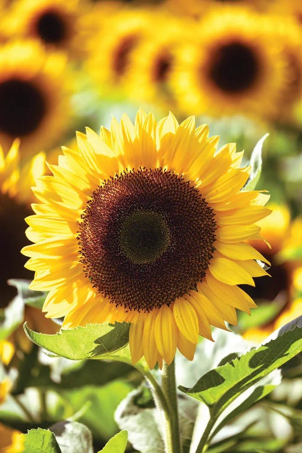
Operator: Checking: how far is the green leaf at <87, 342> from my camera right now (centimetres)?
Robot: 62.6 cm.
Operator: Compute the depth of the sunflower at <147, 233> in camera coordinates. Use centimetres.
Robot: 70.0 cm.
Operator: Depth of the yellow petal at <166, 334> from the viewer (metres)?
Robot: 0.653 m.
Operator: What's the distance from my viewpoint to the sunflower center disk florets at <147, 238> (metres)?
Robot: 0.701 m.
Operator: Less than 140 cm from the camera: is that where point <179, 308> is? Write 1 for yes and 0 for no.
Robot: 1
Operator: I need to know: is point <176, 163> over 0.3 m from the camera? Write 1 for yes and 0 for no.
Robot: 1
